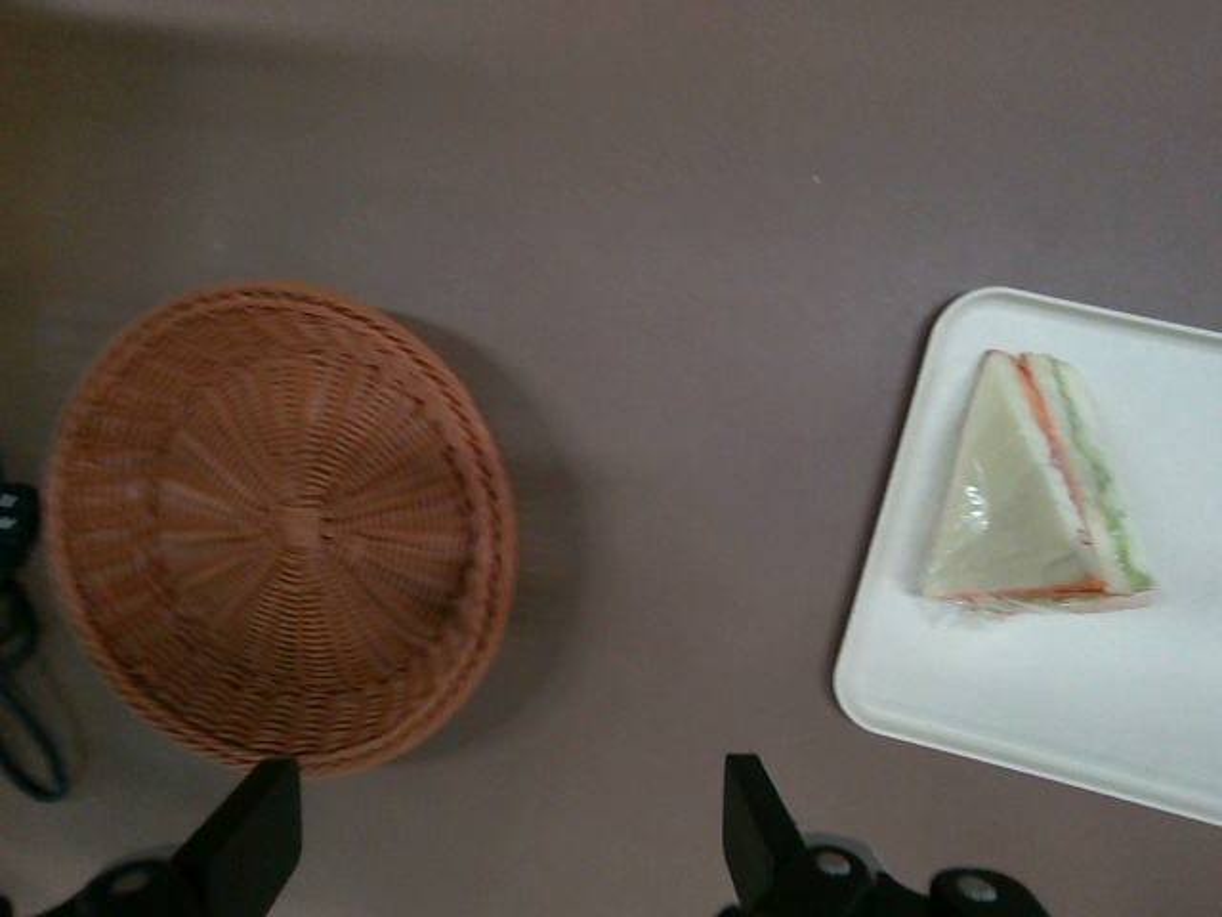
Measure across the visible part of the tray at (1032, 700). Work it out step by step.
Real size ≈ 26.8 cm
Edges: (1021, 770), (1142, 318)
Size in the image = √((1142 − 1021)² + (770 − 318)²) = 468 px
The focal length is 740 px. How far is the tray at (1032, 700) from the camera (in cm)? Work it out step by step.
Distance from the camera = focal length × real size ÷ size in the image = 740 × 26.8 ÷ 468 = 42.4 cm
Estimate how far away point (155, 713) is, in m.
0.45
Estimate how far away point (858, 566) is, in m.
0.44
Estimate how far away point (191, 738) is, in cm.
44.8
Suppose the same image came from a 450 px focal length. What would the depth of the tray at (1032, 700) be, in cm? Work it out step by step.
Distance from the camera = focal length × real size ÷ size in the image = 450 × 26.8 ÷ 468 = 25.8 cm
